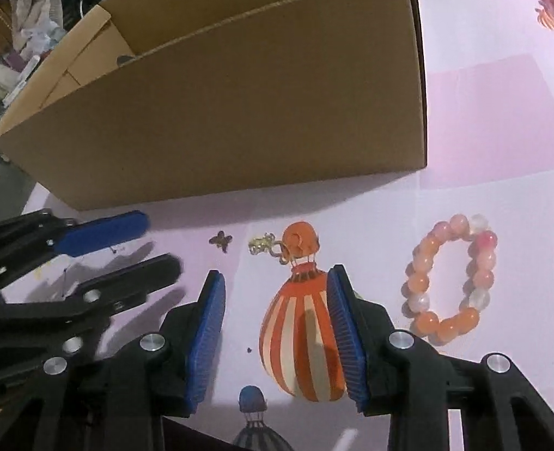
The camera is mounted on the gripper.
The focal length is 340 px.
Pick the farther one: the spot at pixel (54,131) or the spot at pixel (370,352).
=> I think the spot at pixel (54,131).
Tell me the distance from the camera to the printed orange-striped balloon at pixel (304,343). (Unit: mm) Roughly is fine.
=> The printed orange-striped balloon at pixel (304,343) sits about 153 millimetres away.
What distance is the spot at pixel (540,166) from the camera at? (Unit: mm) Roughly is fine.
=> About 134 millimetres.
